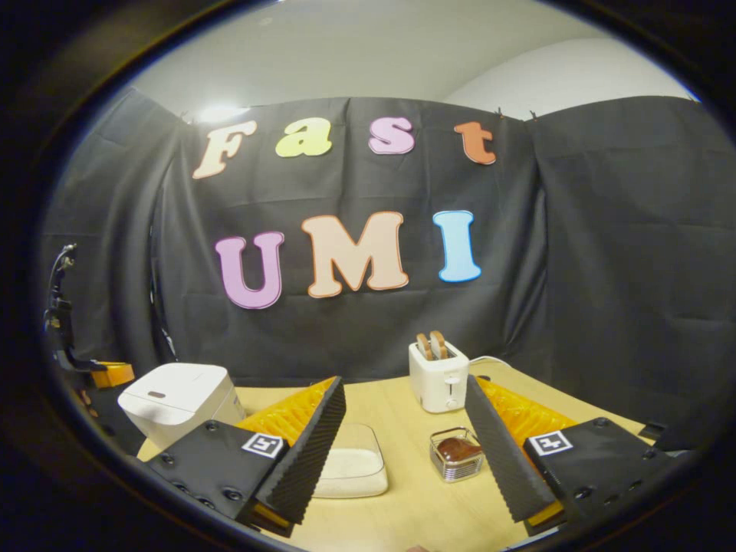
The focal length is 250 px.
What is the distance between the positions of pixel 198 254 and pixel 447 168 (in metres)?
1.057

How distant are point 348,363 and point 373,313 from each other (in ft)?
0.751

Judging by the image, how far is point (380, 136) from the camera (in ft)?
2.904

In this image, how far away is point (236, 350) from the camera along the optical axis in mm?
804

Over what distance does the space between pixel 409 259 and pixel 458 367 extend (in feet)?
1.601

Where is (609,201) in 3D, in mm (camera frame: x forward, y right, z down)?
(567, 925, -358)

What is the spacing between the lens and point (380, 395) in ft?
2.111

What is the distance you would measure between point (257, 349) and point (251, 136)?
3.149 feet

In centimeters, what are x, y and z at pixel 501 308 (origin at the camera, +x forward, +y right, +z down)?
(84.9, 51.3, 14.4)

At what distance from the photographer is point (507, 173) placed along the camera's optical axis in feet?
3.051

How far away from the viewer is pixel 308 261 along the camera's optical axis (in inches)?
32.68

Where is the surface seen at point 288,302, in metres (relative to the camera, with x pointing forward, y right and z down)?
(0.828, -0.280, 0.102)

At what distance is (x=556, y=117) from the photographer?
2.324 feet

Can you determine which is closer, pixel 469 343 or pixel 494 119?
pixel 469 343

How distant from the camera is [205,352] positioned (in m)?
0.767

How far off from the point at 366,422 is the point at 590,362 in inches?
36.02

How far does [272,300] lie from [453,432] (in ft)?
2.356

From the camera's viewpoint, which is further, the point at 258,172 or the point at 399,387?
the point at 258,172

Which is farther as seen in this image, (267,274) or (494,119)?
(494,119)

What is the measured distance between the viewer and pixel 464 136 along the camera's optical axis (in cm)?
93.4

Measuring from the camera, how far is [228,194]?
78.3 cm
